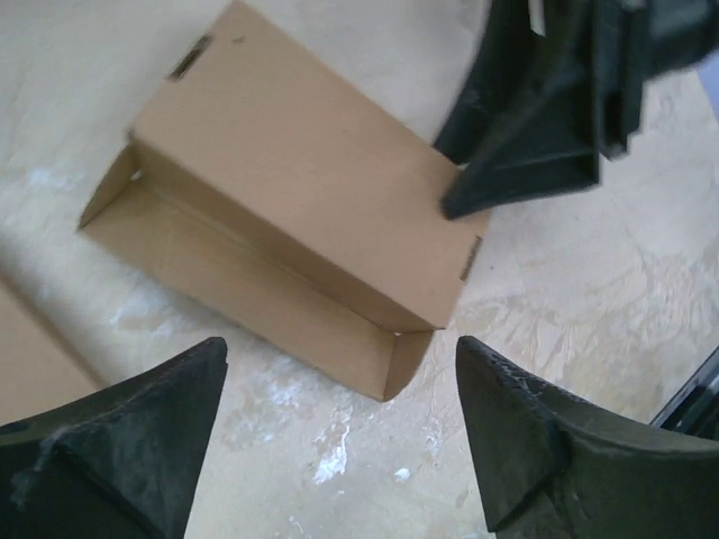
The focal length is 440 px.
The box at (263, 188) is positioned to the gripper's left.
